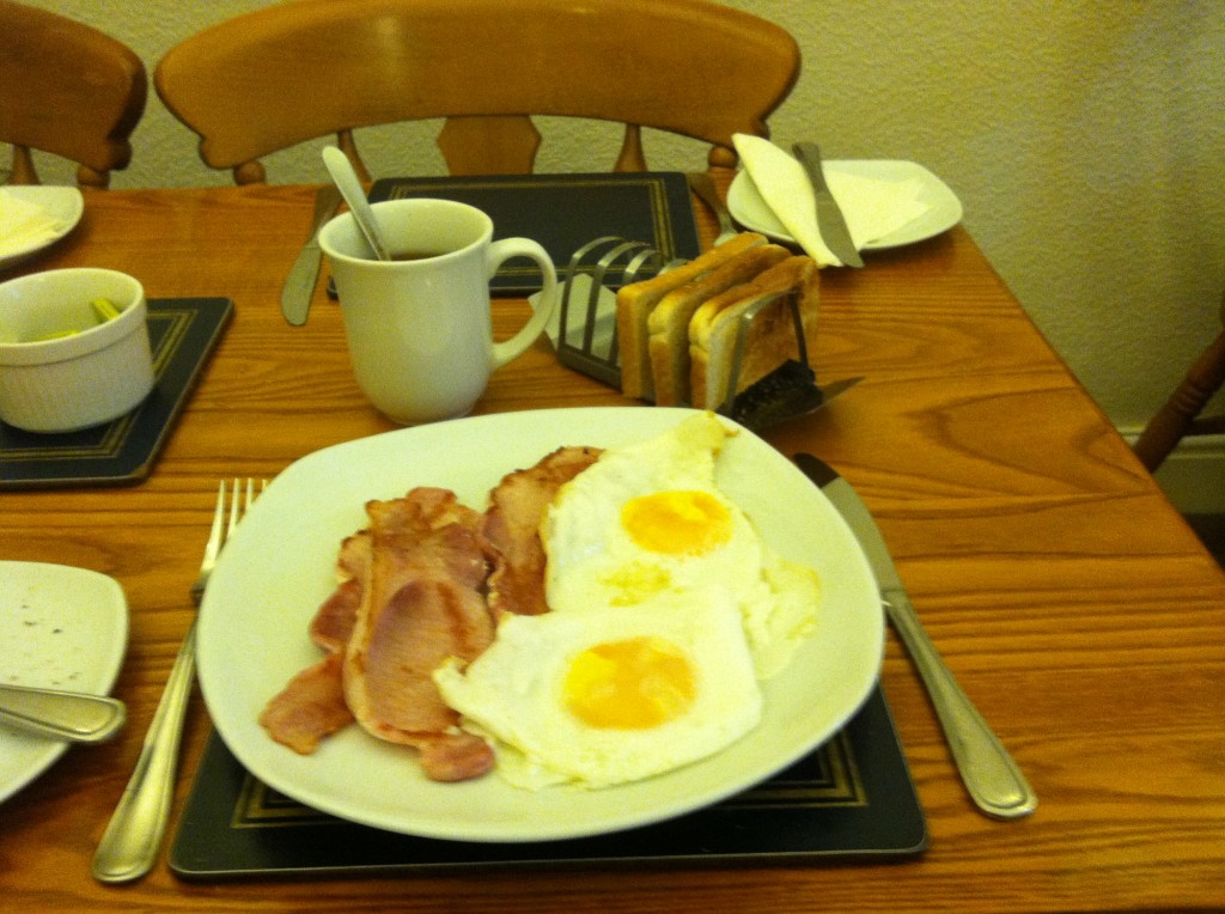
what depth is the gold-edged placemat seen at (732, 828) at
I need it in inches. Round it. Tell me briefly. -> It's 18 in away.
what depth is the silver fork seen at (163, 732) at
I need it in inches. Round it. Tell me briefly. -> It's 20 in away.
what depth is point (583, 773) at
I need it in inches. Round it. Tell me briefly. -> It's 18 in away.
